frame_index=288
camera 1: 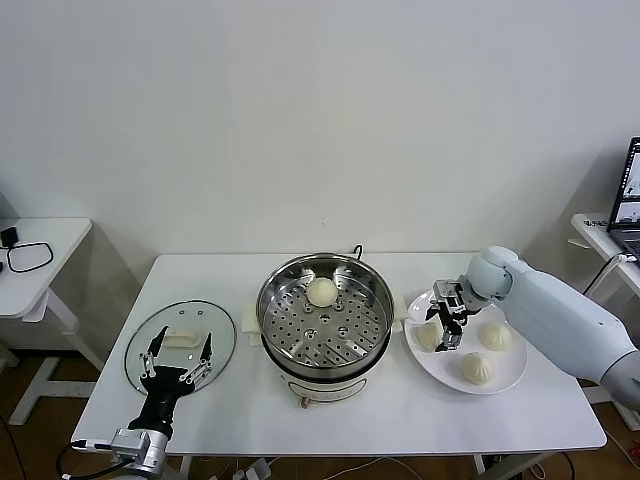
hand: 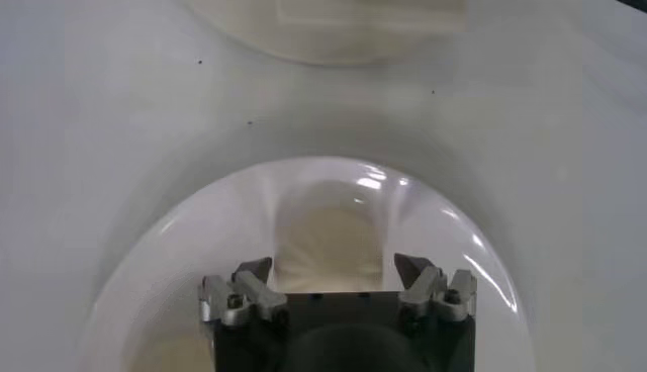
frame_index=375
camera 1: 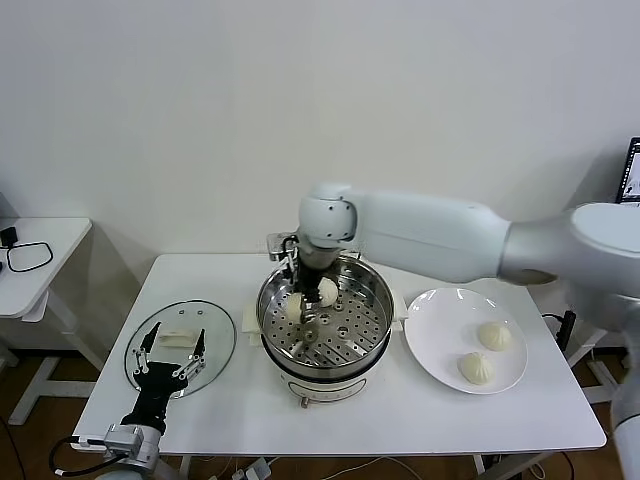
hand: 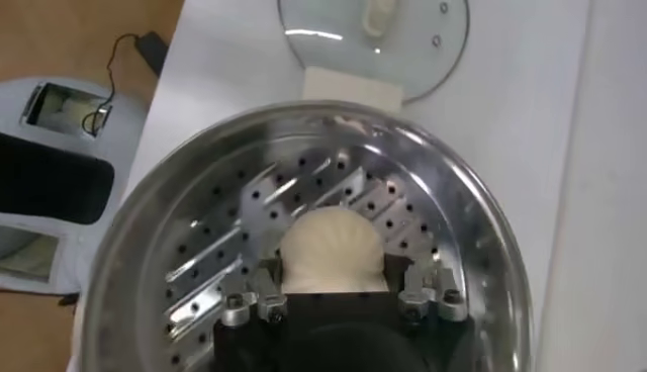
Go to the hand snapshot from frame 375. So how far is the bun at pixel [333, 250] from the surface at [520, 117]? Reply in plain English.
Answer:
Straight-line distance, the bun at pixel [333, 250] to the surface at [520, 117]: 0.427 metres.
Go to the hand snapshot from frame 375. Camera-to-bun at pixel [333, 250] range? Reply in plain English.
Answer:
The z-distance from the camera to the bun at pixel [333, 250] is 0.221 metres.
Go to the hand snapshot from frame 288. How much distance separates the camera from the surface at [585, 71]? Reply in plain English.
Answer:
The z-distance from the camera to the surface at [585, 71] is 0.306 metres.
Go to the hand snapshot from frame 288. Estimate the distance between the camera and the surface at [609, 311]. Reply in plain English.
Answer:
The distance between the camera and the surface at [609, 311] comes out to 0.291 metres.
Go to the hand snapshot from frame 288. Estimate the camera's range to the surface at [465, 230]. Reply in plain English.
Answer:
Measured from the camera, the surface at [465, 230] is 0.256 metres away.
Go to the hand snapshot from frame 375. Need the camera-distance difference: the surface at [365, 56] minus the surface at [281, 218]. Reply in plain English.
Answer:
The depth gap between the surface at [281, 218] and the farther surface at [365, 56] is 0.181 metres.
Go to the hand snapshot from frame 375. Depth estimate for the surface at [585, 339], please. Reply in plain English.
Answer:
Along the camera's viewing axis, the surface at [585, 339] is 0.447 metres out.
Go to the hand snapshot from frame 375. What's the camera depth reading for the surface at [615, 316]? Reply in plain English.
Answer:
The surface at [615, 316] is at a depth of 0.451 metres.
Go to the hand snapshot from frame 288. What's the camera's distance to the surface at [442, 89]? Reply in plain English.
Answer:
The distance between the lens and the surface at [442, 89] is 0.286 metres.
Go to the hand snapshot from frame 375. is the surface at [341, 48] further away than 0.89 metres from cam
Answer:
Nope.
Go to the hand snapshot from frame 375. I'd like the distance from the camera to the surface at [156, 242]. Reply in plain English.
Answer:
The depth at the surface at [156, 242] is 0.263 metres.
